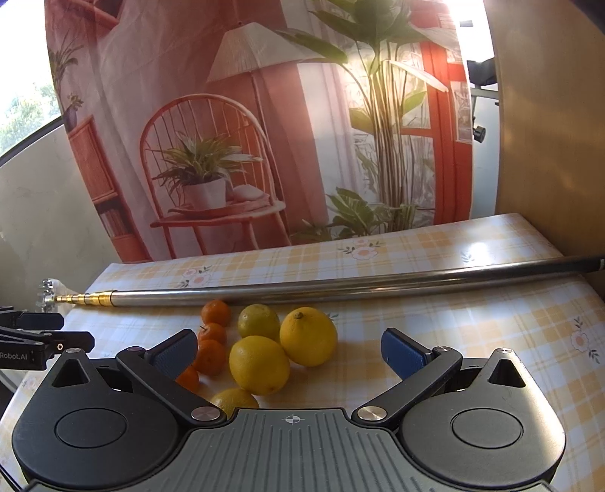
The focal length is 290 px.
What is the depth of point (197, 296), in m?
0.38
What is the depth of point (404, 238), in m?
0.43
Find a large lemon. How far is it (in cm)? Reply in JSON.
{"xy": [259, 364], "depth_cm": 23.7}
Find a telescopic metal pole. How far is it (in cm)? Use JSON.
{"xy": [340, 290], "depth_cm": 33.1}
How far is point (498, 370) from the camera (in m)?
0.07
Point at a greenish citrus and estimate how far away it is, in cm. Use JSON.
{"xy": [258, 323], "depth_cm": 30.0}
